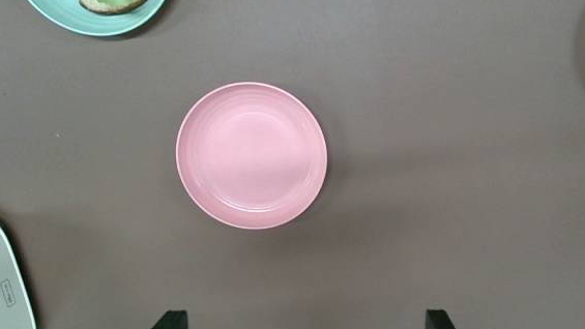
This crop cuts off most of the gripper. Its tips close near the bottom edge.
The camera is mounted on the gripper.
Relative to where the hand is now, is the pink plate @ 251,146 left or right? left
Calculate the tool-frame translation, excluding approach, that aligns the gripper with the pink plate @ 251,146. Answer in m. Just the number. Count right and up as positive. [-0.102, 0.056]
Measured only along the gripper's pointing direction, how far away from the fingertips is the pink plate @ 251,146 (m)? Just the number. 0.384
